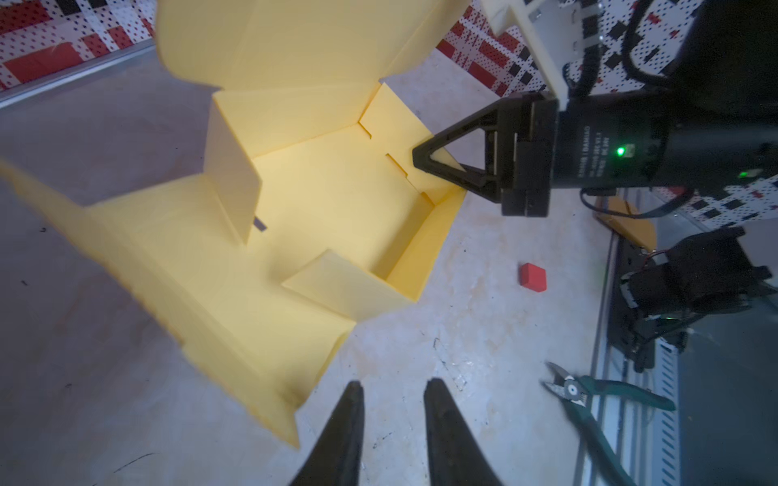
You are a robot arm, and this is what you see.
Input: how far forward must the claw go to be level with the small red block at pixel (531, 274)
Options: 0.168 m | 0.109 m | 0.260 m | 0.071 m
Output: 0.260 m
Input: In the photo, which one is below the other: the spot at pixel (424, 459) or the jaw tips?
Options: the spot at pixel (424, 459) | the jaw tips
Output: the spot at pixel (424, 459)
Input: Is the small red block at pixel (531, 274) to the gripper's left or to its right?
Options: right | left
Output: right
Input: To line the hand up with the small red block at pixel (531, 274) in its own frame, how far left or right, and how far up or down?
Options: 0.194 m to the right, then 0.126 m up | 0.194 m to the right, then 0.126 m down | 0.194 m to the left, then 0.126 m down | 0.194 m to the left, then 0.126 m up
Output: 0.194 m to the right, then 0.126 m down
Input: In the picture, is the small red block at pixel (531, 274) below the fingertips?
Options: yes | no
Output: no
